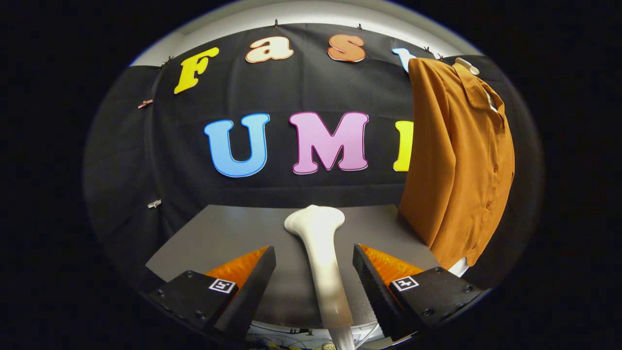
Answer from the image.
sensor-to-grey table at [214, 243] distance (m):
0.244
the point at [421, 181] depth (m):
0.231
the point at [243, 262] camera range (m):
0.105
